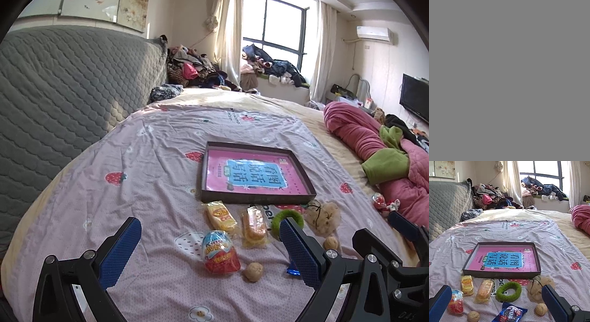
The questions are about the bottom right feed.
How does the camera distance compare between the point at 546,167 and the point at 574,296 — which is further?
the point at 546,167

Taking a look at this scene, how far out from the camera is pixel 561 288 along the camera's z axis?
31.3 cm

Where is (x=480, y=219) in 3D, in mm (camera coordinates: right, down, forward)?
(-325, -251, 1190)

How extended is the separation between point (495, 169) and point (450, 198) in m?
1.865

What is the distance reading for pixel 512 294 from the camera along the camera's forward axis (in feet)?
1.011

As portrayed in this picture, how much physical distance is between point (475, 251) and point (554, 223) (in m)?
0.770

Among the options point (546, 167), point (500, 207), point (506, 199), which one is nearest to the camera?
point (500, 207)

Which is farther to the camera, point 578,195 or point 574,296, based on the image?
point 578,195

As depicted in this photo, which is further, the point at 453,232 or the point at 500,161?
the point at 500,161

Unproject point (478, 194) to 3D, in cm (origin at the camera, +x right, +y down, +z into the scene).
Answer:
(-56.6, -92.1, 186.5)

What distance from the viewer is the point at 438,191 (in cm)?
88.5

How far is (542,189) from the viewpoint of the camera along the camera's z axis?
267.7cm

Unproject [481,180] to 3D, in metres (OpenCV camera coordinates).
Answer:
(-0.681, -1.608, 2.430)

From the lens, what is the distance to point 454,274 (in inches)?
15.42

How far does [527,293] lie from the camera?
12.12 inches

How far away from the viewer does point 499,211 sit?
5.236ft

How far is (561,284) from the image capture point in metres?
0.330

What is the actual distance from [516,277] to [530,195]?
2655 mm

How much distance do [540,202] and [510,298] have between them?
285.7 centimetres

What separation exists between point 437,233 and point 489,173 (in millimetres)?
2300

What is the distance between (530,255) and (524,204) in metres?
2.390

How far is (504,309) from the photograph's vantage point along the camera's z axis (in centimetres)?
23.2

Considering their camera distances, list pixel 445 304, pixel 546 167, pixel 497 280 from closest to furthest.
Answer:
pixel 445 304
pixel 497 280
pixel 546 167
